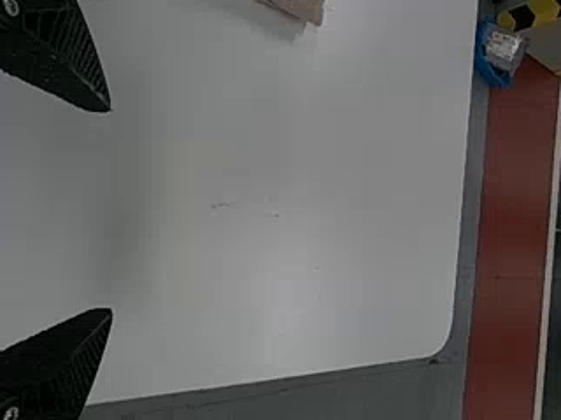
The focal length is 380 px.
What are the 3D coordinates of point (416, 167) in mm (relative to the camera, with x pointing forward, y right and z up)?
(423, 148, 47)

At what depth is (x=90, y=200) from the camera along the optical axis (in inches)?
9.24

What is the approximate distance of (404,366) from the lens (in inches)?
68.94

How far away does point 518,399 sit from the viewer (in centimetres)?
235.2

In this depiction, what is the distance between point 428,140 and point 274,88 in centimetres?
21.0

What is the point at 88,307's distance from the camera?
0.770 ft

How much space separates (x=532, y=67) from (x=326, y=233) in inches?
105.05

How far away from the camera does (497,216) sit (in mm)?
2169

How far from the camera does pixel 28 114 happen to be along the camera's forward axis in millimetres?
214

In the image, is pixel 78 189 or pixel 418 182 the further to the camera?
pixel 418 182

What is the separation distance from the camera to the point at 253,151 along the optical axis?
0.303 m

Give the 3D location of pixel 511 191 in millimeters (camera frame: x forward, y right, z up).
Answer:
(2255, 1332, 107)

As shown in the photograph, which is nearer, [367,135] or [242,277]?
[242,277]

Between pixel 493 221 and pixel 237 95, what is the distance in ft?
7.299

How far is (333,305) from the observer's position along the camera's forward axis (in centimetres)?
35.9

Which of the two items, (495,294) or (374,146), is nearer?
(374,146)

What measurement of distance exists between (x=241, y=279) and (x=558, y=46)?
2.665 m

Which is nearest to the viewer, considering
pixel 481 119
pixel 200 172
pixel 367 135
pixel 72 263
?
pixel 72 263

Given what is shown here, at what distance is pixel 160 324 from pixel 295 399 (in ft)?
4.239

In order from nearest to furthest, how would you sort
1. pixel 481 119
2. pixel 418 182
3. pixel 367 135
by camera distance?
pixel 367 135
pixel 418 182
pixel 481 119

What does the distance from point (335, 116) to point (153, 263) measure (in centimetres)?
20.8

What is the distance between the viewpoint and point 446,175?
1.490 feet

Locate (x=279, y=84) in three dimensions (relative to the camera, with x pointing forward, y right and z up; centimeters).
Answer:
(31.6, -0.1, 10.4)
